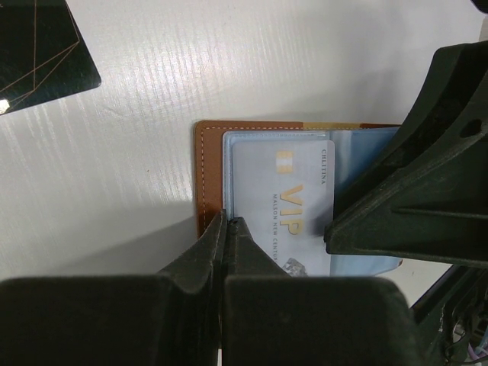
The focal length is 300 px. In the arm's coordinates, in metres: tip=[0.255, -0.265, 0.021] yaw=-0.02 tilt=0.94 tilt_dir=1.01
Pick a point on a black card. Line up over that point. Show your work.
Black card: pixel (34, 45)
Where the gripper would land: (224, 221)
Offset right in the picture ~ -0.076 m
Offset up in the picture ~ 0.073 m
Picture right, in the arm's axes = (cos(yaw), sin(yaw)) = (cos(-0.02), sin(-0.02)) = (1.000, -0.020)
Picture up, in the arm's axes = (-sin(yaw), cos(yaw)) = (0.020, 1.000)
Move = offset right * picture right + offset up * picture up = -0.076 * (1.000, -0.020) + 0.073 * (0.020, 1.000) = (-0.075, 0.075) m
New position = tip + move = (0.255, -0.265) + (-0.075, 0.075) = (0.180, -0.190) m
Length of the move = sqrt((-0.075)**2 + 0.075**2) = 0.106 m
Lined up already (within 0.02 m)? 0.106 >= 0.02, so no
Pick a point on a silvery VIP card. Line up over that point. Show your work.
Silvery VIP card: pixel (280, 206)
Where the gripper would land: (224, 221)
Offset right in the picture ~ 0.025 m
Offset up in the picture ~ 0.007 m
Picture right, in the arm's axes = (cos(yaw), sin(yaw)) = (cos(-0.02), sin(-0.02)) = (1.000, -0.020)
Picture up, in the arm's axes = (-sin(yaw), cos(yaw)) = (0.020, 1.000)
Move = offset right * picture right + offset up * picture up = 0.025 * (1.000, -0.020) + 0.007 * (0.020, 1.000) = (0.025, 0.007) m
New position = tip + move = (0.255, -0.265) + (0.025, 0.007) = (0.280, -0.258) m
Length of the move = sqrt(0.025**2 + 0.007**2) = 0.026 m
Lined up already (within 0.02 m)? 0.026 >= 0.02, so no
